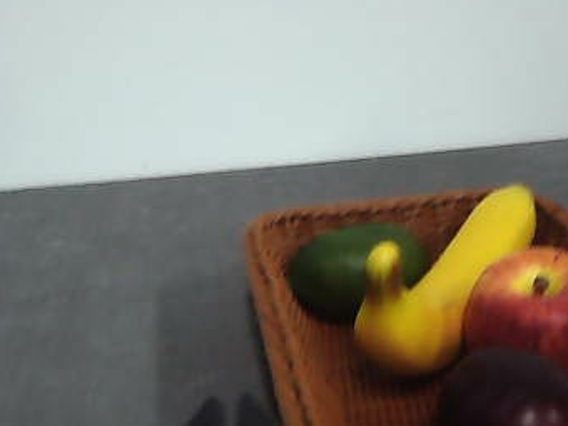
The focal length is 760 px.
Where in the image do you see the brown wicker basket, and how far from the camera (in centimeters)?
[351,420], 37.0 centimeters

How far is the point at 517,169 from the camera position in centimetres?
71.8

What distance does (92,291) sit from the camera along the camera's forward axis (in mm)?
525

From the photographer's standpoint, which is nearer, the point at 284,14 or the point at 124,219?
the point at 124,219

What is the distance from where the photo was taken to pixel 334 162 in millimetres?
758

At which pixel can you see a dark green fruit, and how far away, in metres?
(348, 269), 0.434 metres

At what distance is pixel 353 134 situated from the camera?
0.750 m

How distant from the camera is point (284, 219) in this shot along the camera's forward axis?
48.1 cm

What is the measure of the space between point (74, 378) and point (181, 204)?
0.878 feet

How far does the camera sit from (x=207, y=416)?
113 millimetres

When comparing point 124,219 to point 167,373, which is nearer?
point 167,373

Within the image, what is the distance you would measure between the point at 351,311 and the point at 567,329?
0.133m

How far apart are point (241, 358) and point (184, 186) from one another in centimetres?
30.0

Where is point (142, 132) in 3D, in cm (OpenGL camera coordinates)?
(-13.4, 7.6, -71.4)

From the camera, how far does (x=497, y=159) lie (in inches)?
29.32

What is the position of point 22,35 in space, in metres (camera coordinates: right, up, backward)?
(-0.230, 0.156, -0.660)

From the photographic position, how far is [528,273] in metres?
0.368

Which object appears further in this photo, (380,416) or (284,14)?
(284,14)

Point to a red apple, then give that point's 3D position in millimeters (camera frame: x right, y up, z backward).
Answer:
(543, 313), at (114, -44, -343)

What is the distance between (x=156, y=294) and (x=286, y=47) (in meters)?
0.294

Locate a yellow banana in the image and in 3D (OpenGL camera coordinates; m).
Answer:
(443, 289), at (0.082, -0.040, -0.395)
